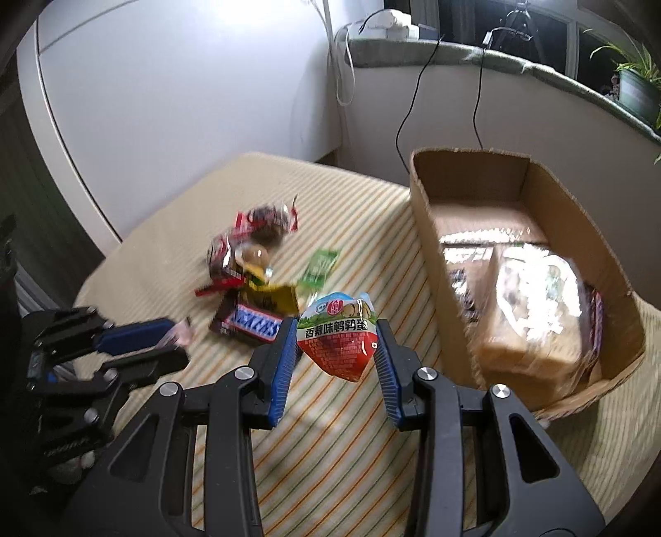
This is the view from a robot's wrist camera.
Operator: Which one is closer up, pixel (234, 63) or the green packet?
Robot: green packet
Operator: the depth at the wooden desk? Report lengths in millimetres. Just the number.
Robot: No wooden desk in view
Operator: distance camera the red pouch @ (338, 336)
Report lengths in millimetres. Just the number.
Robot: 100
